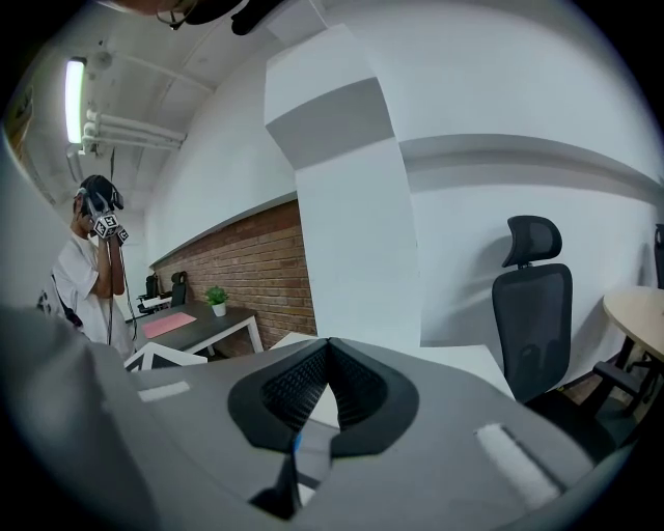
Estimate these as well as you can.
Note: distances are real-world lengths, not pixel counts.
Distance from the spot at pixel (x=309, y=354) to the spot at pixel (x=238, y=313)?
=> Somewhere around 1.266 meters.
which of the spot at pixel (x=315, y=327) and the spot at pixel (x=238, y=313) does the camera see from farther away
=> The spot at pixel (x=238, y=313) is further.
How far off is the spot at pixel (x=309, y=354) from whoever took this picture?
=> It's roughly 0.080 meters from the lens.
